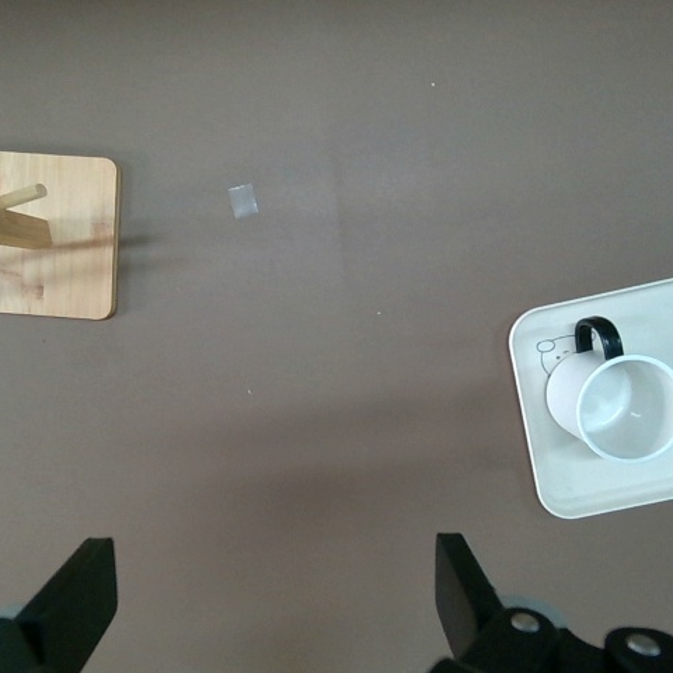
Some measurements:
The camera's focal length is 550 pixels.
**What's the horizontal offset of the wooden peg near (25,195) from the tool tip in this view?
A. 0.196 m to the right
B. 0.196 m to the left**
B

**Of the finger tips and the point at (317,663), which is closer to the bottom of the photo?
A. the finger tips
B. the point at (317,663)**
B

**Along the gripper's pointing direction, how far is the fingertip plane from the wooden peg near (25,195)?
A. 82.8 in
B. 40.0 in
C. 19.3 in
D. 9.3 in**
D

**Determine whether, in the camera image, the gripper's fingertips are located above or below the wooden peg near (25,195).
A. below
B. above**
A

